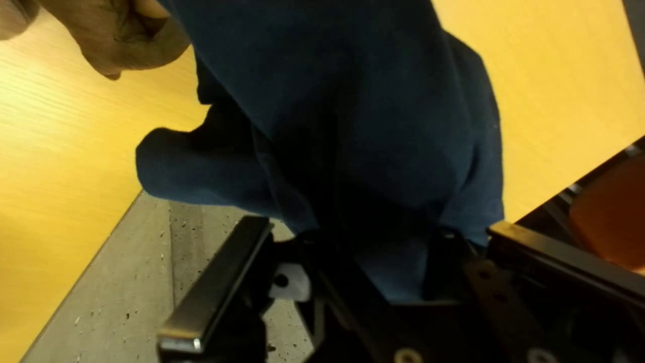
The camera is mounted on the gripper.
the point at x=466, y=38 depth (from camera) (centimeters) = 43.7
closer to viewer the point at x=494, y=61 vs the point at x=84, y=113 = point at x=84, y=113
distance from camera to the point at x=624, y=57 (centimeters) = 54.3
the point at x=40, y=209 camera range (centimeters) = 44.0
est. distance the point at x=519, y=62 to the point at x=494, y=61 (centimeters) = 4.4
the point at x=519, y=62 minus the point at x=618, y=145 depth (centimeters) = -23.1
